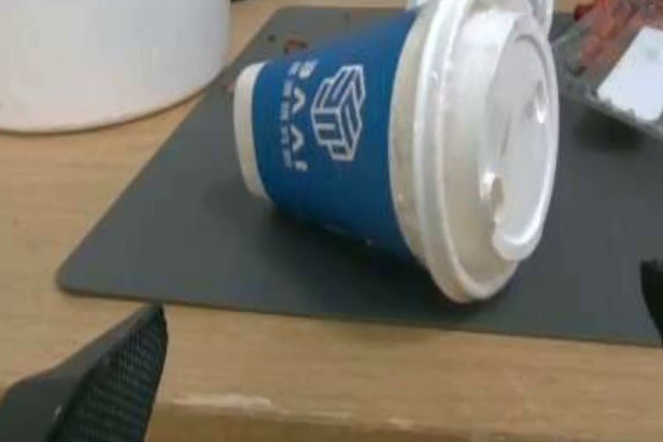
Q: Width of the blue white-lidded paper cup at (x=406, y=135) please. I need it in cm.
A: My estimate is 11.4 centimetres.
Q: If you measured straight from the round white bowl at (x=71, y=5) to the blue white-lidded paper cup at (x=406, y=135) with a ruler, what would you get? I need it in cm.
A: That's roughly 23.6 centimetres.
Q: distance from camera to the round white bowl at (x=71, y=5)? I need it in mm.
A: Around 322 millimetres.
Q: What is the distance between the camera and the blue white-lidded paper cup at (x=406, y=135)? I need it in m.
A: The camera is 0.185 metres from the blue white-lidded paper cup at (x=406, y=135).
